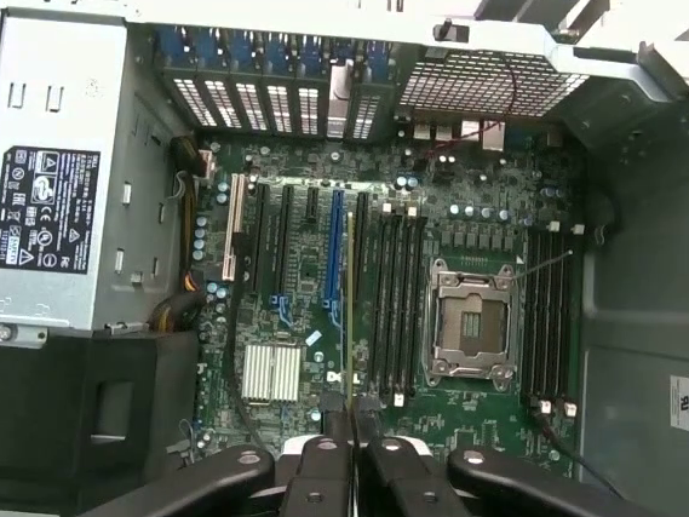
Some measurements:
Please estimate how far the surface at (314,205) lies from the processor socket near (471,322). I need it in centimeters. A rough figure will do. Number only.
16
Pick the nearer of the processor socket near (471,322) and the surface at (125,315).
surface at (125,315)
Estimate the camera's range to the surface at (314,205). I need it in centimeters. A rough figure will do. Number only.
39
Need depth of the surface at (28,396) from the camera. I need it in centimeters. A rough figure will do. Number only.
23
